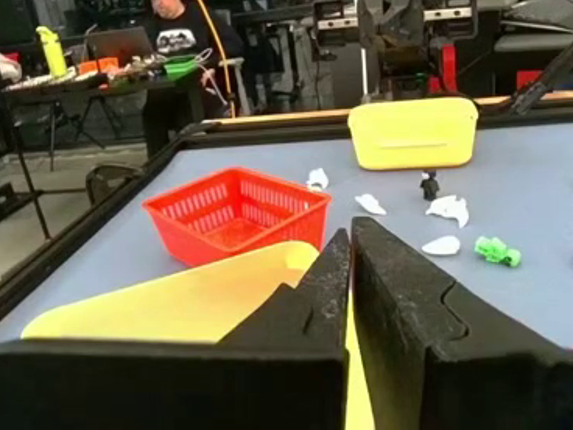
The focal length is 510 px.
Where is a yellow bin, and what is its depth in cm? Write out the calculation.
Location: (394, 148)
Endpoints: (353, 136), (475, 131)
Size in the image = √((475 - 353)² + (136 - 131)²) = 122 px
Actual size ≈ 14.4 cm
Depth = focal length · actual size / size in the image = 510 · 14.4 / 122 = 60.2 cm
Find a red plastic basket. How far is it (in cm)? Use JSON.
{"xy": [242, 211], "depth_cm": 54.3}
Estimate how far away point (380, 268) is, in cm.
8.0
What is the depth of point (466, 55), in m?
1.046
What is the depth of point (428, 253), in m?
0.437
